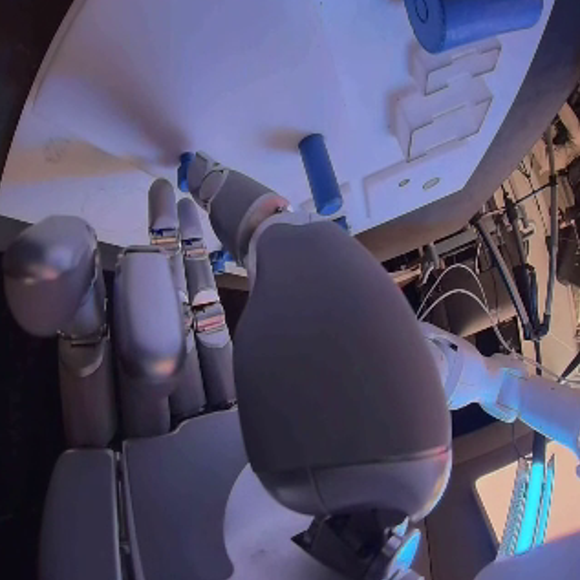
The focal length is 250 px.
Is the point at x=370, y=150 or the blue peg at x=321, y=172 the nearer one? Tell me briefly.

The blue peg at x=321, y=172, by the look of it.

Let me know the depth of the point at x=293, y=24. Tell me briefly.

Roughly 0.081m from the viewpoint.

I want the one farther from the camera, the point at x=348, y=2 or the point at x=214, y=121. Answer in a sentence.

The point at x=214, y=121 sits farther back.

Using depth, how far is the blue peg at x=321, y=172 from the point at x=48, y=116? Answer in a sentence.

That's roughly 0.145m.

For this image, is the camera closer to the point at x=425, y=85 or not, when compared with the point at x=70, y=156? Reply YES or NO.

NO

